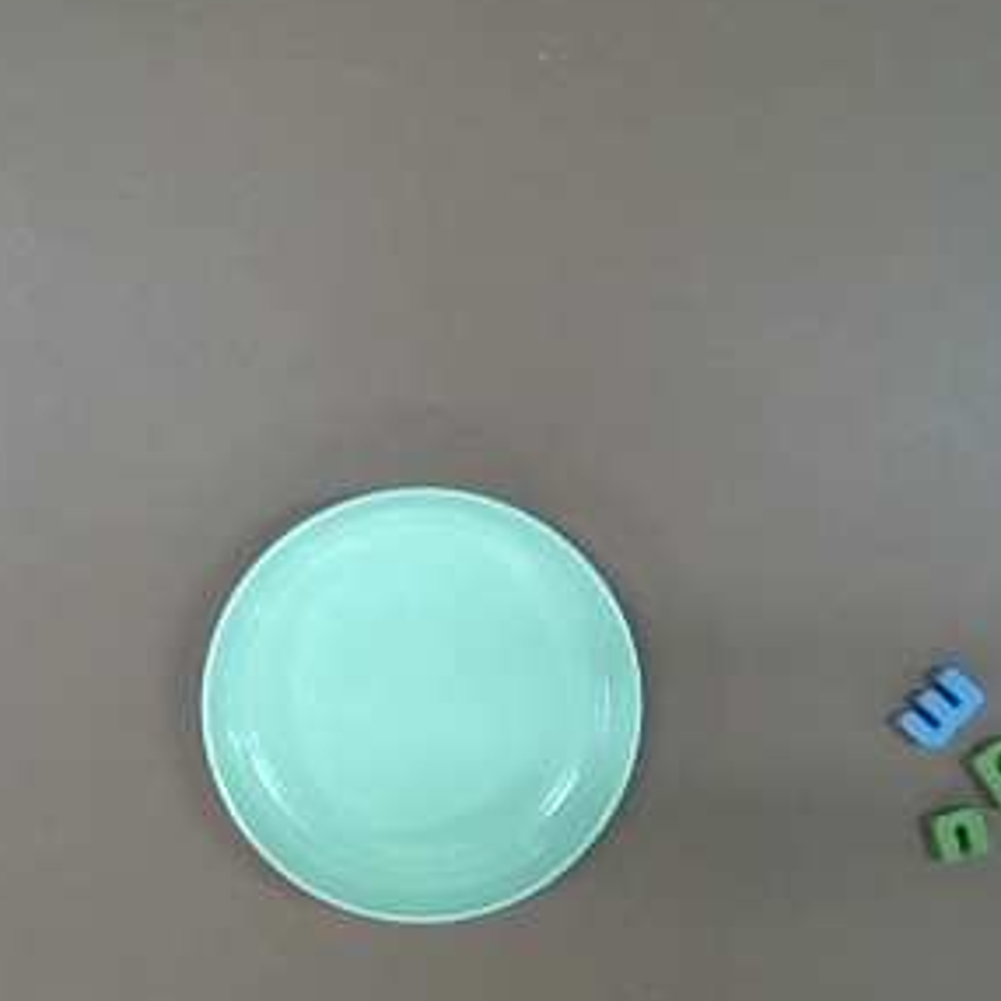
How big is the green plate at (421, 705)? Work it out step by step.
Real size: about 20.2 cm
Opposite edges: (201, 705), (645, 705)
Size in pixels = 645 - 201 = 444 px
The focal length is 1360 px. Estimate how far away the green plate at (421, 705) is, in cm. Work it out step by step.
Distance = focal length * real size / size in pixels = 1360 * 20.2 / 444 = 61.9 cm
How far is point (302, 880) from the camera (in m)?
0.623
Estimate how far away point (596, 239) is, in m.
0.629
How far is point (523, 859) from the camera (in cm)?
63.1
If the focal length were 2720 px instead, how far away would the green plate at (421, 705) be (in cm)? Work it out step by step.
Distance = focal length * real size / size in pixels = 2720 * 20.2 / 444 = 123.7 cm
